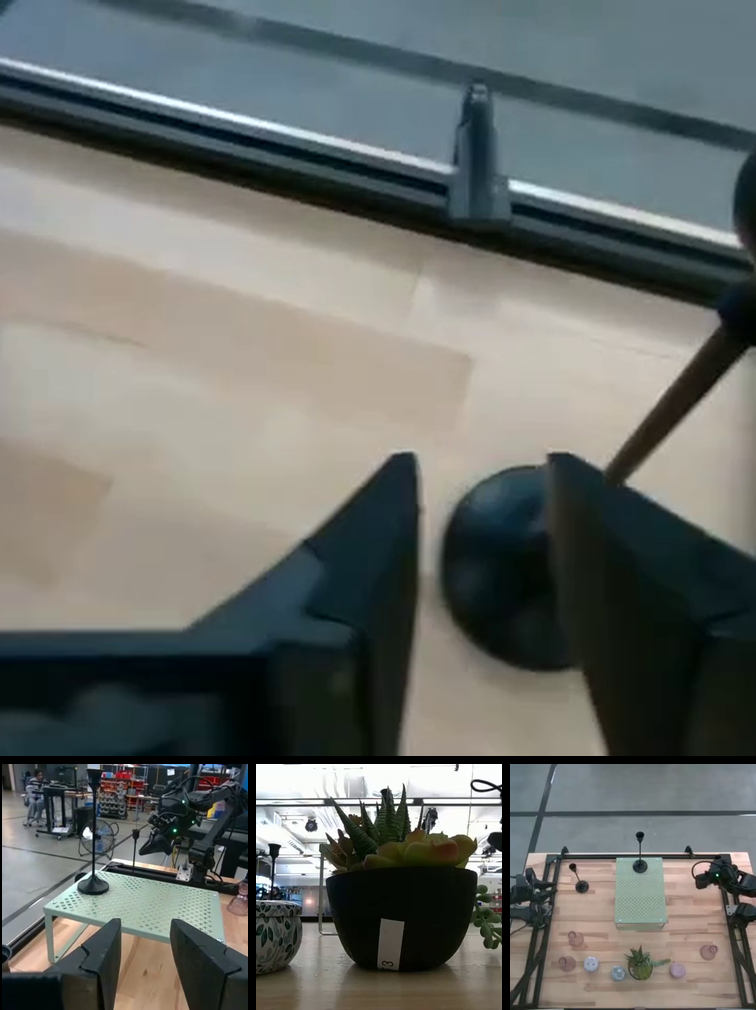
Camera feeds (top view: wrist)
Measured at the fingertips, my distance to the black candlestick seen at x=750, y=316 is 5 centimeters.
